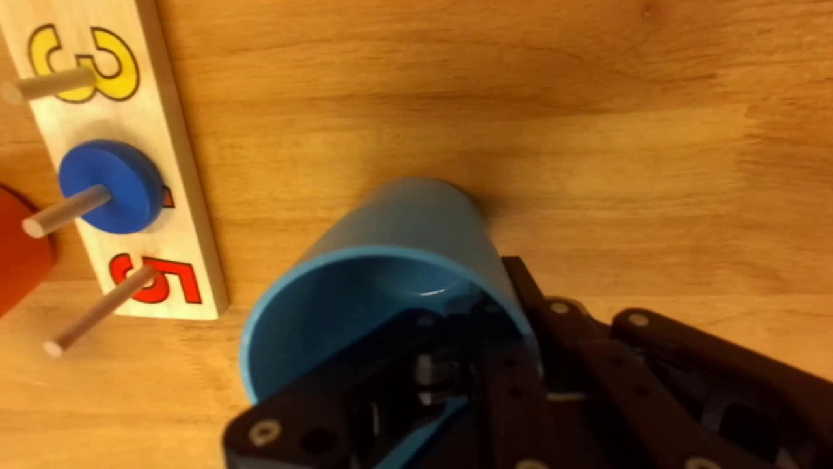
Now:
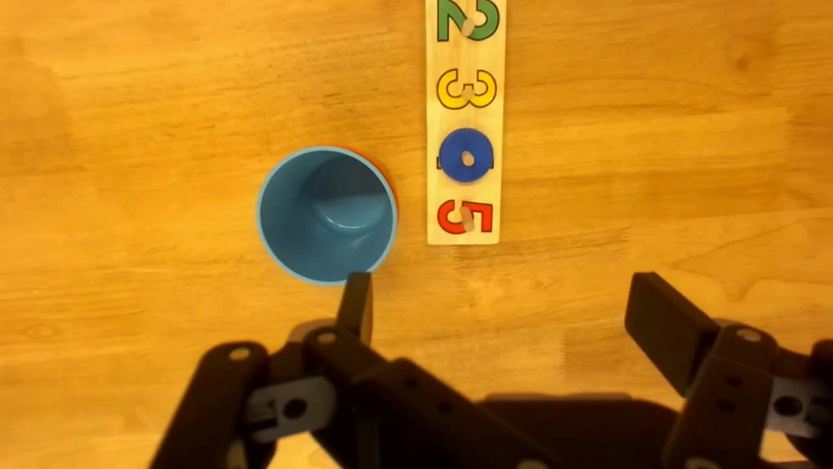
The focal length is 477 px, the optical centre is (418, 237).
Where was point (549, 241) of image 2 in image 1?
hidden
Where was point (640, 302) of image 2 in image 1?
on the gripper
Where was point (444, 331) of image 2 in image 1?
[190, 414]
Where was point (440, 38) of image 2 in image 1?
out of view
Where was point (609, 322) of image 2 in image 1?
hidden
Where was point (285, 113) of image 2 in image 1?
out of view
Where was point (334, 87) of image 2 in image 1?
out of view
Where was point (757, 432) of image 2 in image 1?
on the gripper
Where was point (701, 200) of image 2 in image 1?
[566, 269]
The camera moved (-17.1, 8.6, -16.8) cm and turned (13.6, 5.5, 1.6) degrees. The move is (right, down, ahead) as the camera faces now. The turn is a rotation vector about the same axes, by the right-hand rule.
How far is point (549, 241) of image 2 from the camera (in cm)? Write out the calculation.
Match in image 1: hidden, so can't triangulate
Depth by eye ~ 37.3 cm
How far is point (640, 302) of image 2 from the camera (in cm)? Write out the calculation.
Match in image 1: it moves with the camera, so can't triangulate
Depth by eye ~ 15.3 cm
